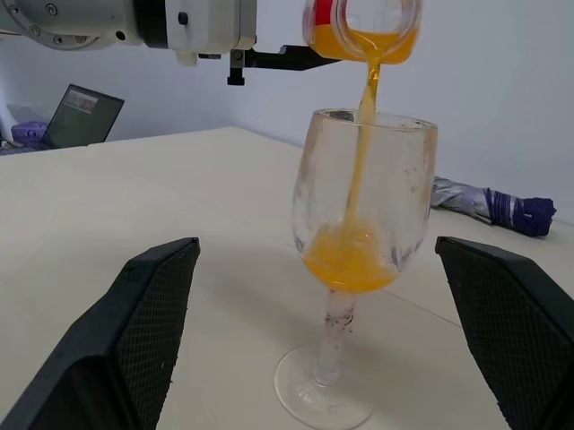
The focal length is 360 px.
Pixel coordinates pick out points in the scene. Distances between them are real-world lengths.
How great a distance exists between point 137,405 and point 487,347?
74mm

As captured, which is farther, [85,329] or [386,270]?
[386,270]

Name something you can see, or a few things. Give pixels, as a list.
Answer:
- wine glass [359, 233]

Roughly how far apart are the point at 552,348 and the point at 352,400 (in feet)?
0.64

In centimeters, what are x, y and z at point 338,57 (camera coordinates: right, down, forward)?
(3.4, -9.5, 21.2)

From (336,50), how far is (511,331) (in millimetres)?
182

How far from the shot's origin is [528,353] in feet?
0.22

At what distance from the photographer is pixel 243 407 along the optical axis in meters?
0.22

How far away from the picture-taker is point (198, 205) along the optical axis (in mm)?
480

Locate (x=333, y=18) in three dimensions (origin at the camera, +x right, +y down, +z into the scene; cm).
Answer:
(2.9, -11.1, 19.7)

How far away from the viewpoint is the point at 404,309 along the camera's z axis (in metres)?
0.32

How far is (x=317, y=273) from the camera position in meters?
0.20

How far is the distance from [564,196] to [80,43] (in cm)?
66.7

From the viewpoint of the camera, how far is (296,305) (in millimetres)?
308

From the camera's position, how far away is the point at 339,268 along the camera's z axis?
7.21 inches

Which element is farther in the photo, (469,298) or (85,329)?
(469,298)

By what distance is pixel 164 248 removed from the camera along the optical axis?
3.52 inches

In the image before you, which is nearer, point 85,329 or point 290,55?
point 85,329
